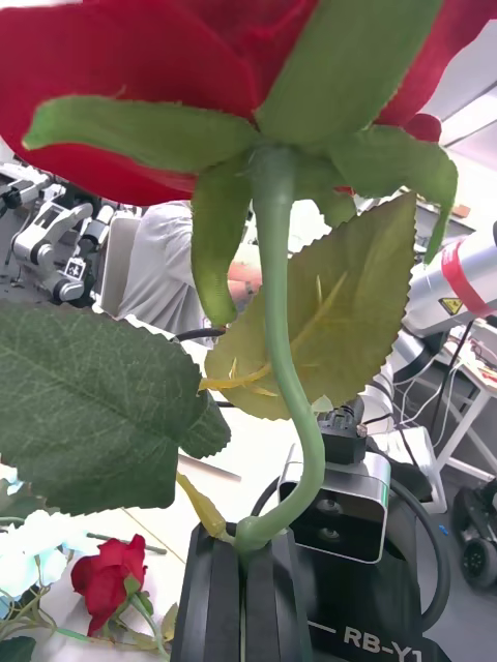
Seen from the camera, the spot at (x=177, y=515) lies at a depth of 0.59 m.
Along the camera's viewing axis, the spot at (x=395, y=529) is 0.22 m out.
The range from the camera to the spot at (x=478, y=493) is 2.23 m.
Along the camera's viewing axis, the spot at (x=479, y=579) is 1.78 m out.
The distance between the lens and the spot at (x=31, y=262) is 2.06 m.
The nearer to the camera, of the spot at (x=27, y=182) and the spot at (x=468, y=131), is the spot at (x=27, y=182).
